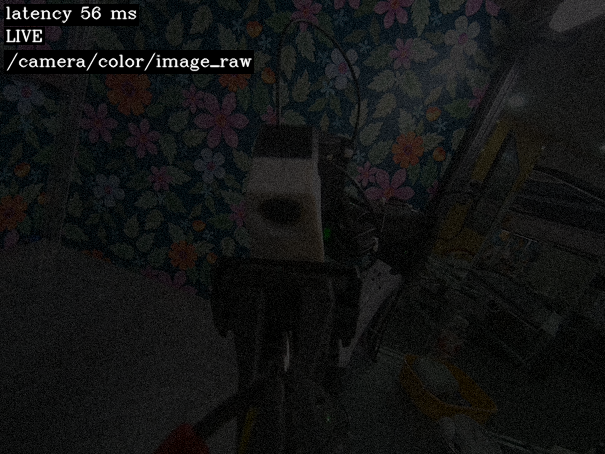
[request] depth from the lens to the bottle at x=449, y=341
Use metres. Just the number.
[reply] 0.860
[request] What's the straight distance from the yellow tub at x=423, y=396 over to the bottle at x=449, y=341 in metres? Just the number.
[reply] 0.272
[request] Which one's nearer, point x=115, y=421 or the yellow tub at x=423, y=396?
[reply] point x=115, y=421
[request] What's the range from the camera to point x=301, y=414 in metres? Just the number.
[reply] 0.066
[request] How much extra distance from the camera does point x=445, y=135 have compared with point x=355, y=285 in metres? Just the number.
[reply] 0.550
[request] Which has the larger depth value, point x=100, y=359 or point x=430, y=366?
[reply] point x=430, y=366
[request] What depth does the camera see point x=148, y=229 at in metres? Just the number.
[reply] 0.730
